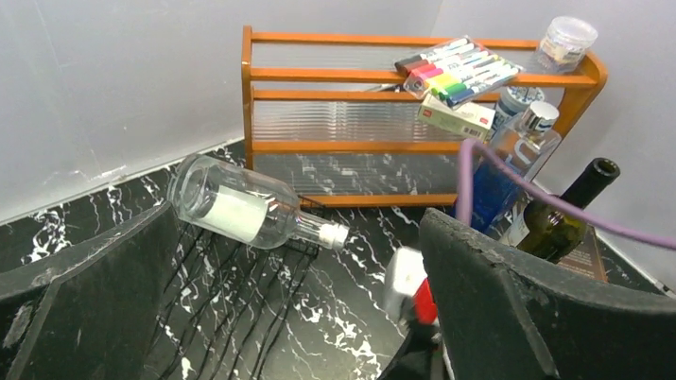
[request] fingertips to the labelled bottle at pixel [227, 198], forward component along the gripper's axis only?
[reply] approx. 22.0 cm
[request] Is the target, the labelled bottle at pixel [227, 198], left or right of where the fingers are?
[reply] left
